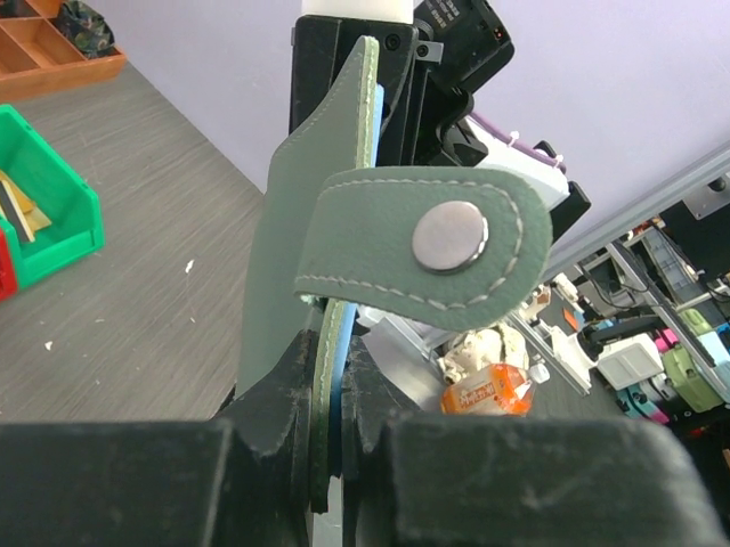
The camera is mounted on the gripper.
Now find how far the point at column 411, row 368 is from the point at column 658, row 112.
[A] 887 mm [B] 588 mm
[B] 588 mm
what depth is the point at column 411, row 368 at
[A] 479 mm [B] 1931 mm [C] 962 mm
[C] 962 mm
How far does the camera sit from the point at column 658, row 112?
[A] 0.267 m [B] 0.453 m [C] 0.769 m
[C] 0.769 m
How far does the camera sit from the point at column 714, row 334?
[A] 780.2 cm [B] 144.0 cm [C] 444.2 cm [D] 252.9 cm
[C] 444.2 cm
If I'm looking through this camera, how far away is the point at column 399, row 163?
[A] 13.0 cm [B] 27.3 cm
[B] 27.3 cm
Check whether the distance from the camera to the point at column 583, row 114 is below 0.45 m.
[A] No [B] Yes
[A] No
